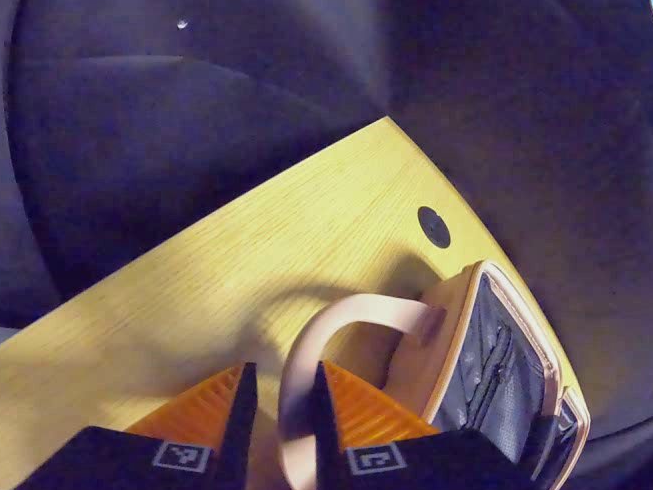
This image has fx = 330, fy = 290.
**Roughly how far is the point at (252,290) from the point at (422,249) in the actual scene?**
about 18.6 cm

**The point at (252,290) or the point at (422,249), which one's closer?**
the point at (252,290)

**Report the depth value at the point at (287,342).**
about 19.3 cm

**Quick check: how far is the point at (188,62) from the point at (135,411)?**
about 36.1 cm

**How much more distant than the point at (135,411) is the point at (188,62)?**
about 14.4 cm

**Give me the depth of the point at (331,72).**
about 32.7 cm

